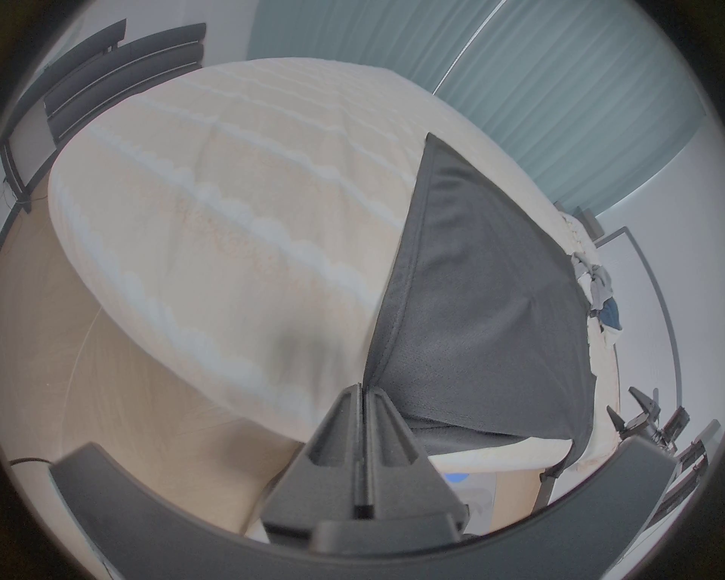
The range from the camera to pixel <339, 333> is 4.2in.
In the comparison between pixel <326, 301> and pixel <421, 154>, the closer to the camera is pixel <326, 301>.
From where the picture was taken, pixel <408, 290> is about 5.2in away.
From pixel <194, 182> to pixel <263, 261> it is 3.3in.
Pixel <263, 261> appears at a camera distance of 4.0in.
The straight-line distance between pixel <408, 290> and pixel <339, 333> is 2.2in.
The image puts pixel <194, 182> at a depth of 3.9in.
